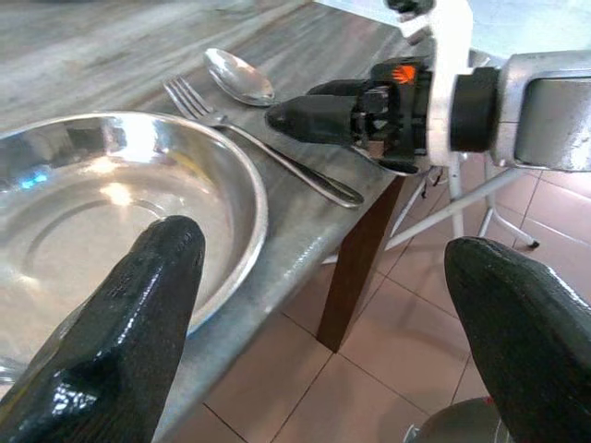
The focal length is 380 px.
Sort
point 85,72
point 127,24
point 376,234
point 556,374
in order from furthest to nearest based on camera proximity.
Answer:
point 376,234 → point 127,24 → point 85,72 → point 556,374

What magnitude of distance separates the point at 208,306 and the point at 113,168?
11.4cm

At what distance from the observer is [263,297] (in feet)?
0.584

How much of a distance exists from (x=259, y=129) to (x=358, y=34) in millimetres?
220

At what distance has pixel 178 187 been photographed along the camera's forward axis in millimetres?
214

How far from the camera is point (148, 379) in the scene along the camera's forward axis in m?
0.066

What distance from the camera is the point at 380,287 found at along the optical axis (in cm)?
105.5

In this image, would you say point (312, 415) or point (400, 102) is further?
point (312, 415)

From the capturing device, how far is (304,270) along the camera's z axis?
19.2cm

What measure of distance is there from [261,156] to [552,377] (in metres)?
0.208

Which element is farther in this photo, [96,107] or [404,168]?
[96,107]

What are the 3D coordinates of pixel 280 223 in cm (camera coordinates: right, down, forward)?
(-0.9, 0.2, 21.0)

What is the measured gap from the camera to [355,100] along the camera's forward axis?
0.212 metres

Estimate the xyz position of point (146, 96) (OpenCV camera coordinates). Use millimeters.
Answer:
(-115, -95, 288)

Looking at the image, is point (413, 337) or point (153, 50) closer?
point (153, 50)

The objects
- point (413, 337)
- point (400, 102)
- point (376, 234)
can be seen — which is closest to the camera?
point (400, 102)

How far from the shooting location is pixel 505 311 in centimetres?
7.4

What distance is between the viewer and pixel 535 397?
6.6cm

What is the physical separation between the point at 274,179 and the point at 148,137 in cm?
7.8

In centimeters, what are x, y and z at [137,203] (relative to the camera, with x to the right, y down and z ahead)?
(-8.8, -0.9, 20.6)

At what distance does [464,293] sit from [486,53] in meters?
0.393

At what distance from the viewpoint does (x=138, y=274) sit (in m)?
0.069

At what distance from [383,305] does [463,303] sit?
3.190ft
